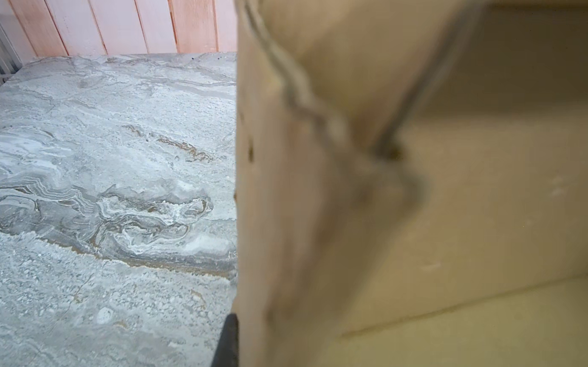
In this image, the depth of pixel (144, 182) is roughly 253 mm.
Relative to the camera, pixel (61, 329) sits at a depth of 170 mm.
The camera depth at pixel (77, 116) is 306 mm.
Comparing pixel (7, 104) with pixel (45, 51), the nearer to the camera is pixel (7, 104).
